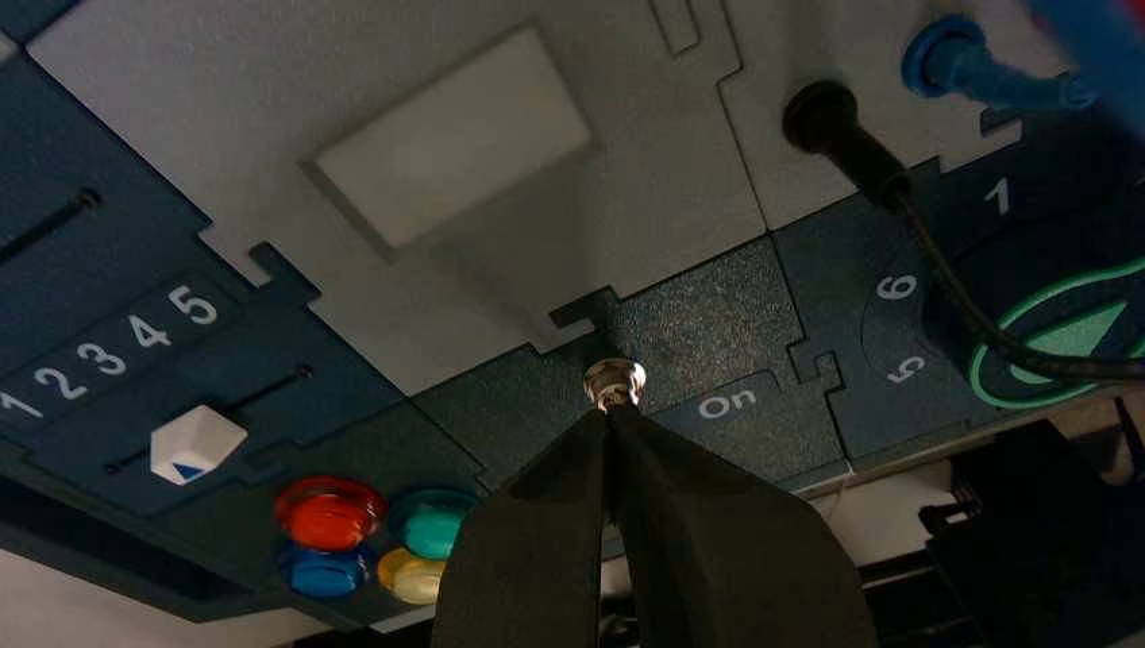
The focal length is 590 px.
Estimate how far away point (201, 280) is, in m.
0.123
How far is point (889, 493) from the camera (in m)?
0.460
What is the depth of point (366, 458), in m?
0.165
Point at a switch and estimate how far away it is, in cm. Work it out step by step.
Position in the image: (200, 438)
Endpoints: (180, 417), (210, 471)
Size in pixels = sqrt((210 - 180)**2 + (471 - 417)**2) = 62 px
Actual size ~ 1.5 cm
Distance from the camera = focal length * actual size / size in pixels = 590 * 1.5 / 62 = 14.3 cm
